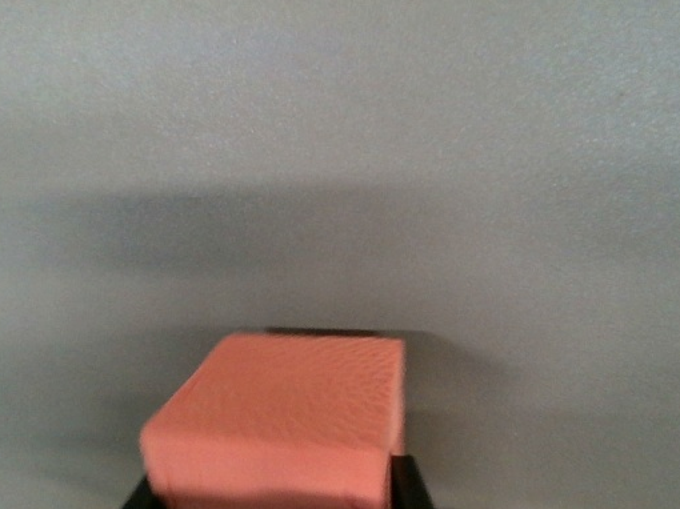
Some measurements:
- Tell me the end-effector-frame translation to the orange block @ <267, 453>. Give it in cm. Roughly is fine. Reply in plain English.
- Roughly 0 cm to the left, 2 cm up and 4 cm back.
